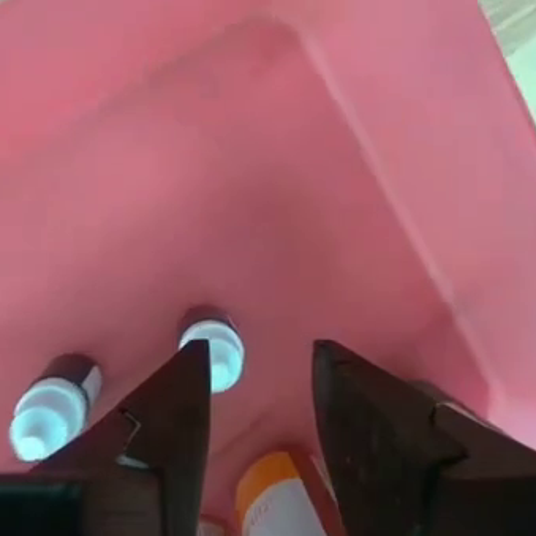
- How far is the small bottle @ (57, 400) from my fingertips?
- Around 0.060 m
